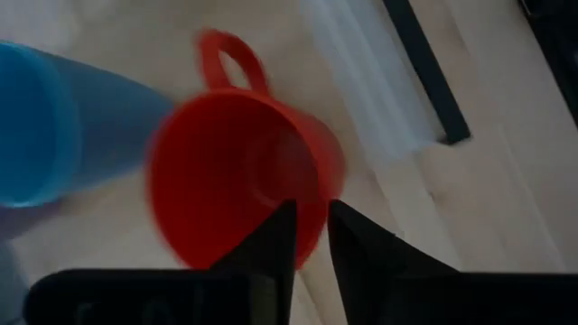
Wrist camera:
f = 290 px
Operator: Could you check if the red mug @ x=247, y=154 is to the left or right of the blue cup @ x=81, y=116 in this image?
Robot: right
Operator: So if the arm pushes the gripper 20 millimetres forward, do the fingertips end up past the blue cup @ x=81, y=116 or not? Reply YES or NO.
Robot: NO
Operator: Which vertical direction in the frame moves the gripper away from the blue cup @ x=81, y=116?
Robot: down
